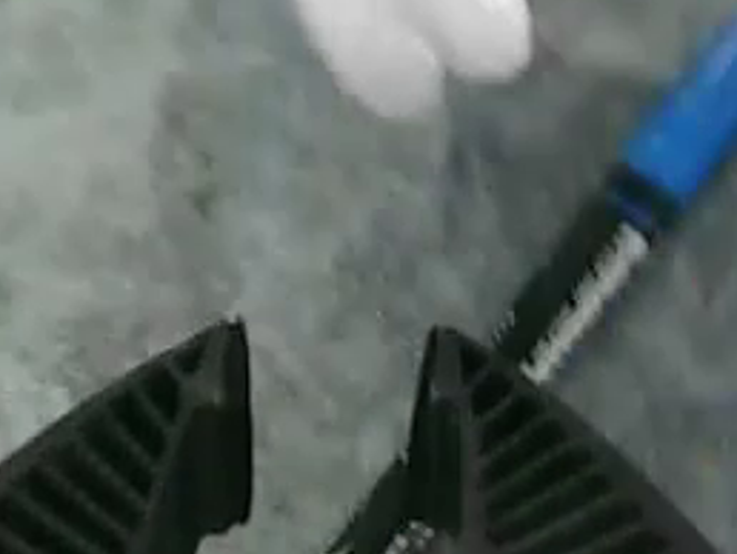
Work out how far point [84, 147] is from point [607, 227]. Give it in inches. No need to be exact. 3 inches
Work out how far point [735, 18] is from point [224, 15]. Give it in inches. No need to be exact. 3 inches
Work out how far point [292, 401] is from point [578, 232]. Give it in inches. No need to be exact. 2 inches
Distance from camera: which is greater, point [115, 32] or point [607, 227]? point [115, 32]
